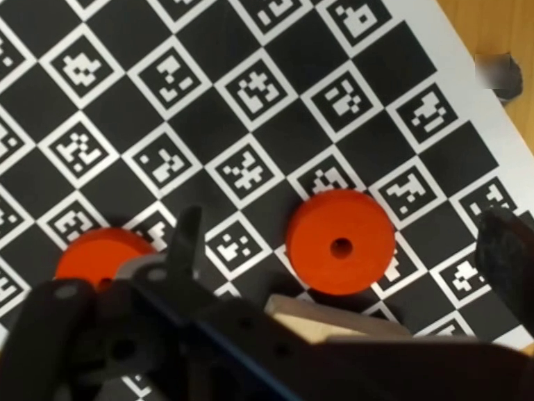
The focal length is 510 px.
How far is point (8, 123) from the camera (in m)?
0.168
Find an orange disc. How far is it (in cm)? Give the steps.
Position in the image: (339, 240)
Edges: (286, 242), (394, 242)
Size in pixels = 394 - 286 = 108 px
Physical size ≈ 3.6 cm
Distance from the camera = focal length * physical size / size in pixels = 510 * 3.6 / 108 = 17.0 cm
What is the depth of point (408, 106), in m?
0.166
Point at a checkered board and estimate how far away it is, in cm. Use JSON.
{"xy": [95, 62], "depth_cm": 16.2}
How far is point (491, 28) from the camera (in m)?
0.180
